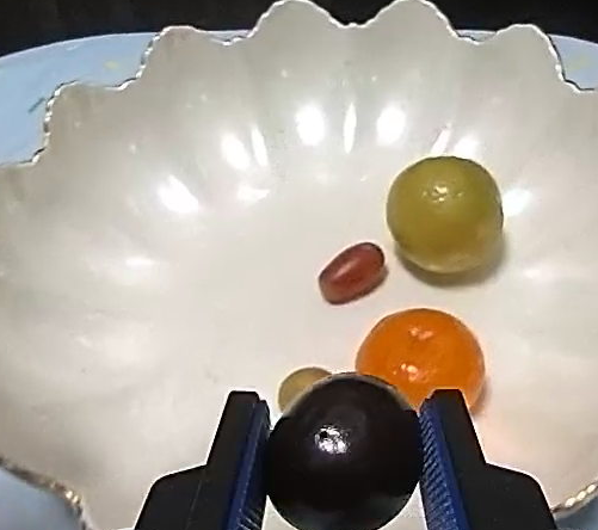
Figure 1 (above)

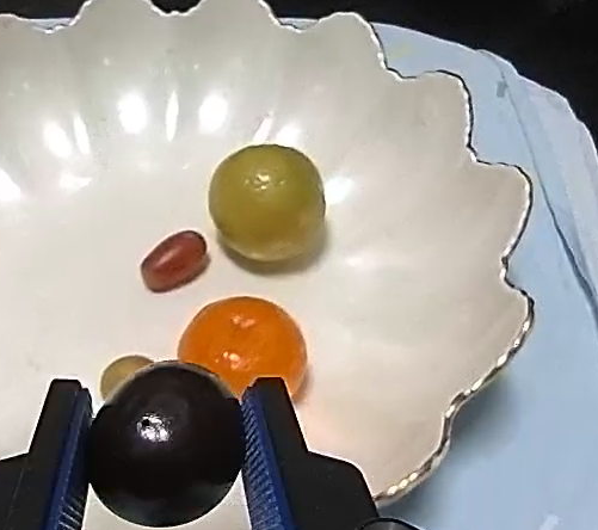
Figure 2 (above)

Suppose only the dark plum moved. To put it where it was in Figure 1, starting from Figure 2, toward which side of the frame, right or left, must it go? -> right
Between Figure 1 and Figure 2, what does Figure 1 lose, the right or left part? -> right
